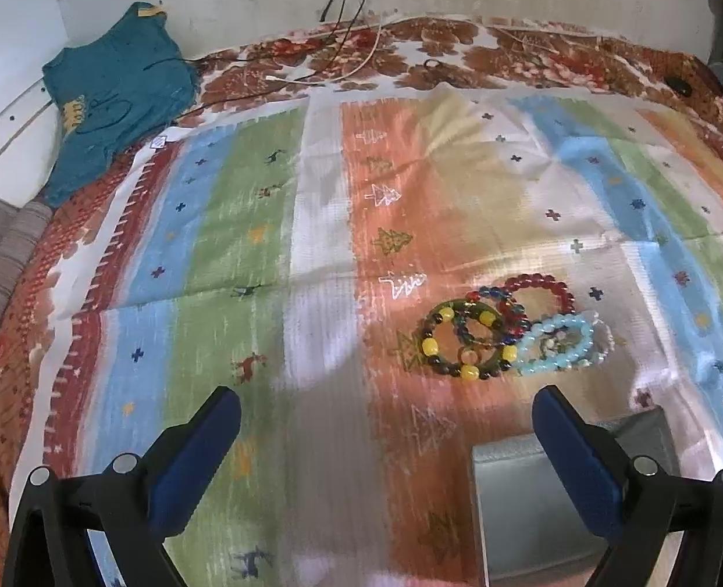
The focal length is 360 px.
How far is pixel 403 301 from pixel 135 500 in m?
0.274

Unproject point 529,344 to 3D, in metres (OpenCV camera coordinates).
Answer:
(0.142, 0.044, 0.280)

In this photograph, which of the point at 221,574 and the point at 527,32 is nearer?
the point at 221,574

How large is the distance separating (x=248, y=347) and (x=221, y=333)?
33 mm

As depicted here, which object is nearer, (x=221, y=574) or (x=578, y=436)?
(x=578, y=436)

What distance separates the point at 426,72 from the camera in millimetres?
628

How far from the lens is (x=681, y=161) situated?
433mm

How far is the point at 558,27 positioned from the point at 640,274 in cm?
86.5

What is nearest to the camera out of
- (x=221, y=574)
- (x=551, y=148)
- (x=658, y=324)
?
(x=221, y=574)

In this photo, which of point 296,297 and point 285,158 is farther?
point 285,158

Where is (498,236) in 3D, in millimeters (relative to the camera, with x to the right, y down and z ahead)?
(140, -59, 346)

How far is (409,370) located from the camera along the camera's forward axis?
0.912 feet

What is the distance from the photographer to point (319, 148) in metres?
0.475

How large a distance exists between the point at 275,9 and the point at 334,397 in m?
0.953

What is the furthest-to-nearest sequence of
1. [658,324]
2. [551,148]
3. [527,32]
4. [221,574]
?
1. [527,32]
2. [551,148]
3. [658,324]
4. [221,574]

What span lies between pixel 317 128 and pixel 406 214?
24.2 centimetres

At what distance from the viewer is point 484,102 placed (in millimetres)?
536

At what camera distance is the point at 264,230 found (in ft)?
1.268

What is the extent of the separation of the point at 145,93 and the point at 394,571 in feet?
3.015

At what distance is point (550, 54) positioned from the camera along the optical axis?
0.642 metres

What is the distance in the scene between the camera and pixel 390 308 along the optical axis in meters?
0.311

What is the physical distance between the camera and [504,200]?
0.381 meters

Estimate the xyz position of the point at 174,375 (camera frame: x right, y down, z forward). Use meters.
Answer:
(-0.173, 0.075, 0.291)
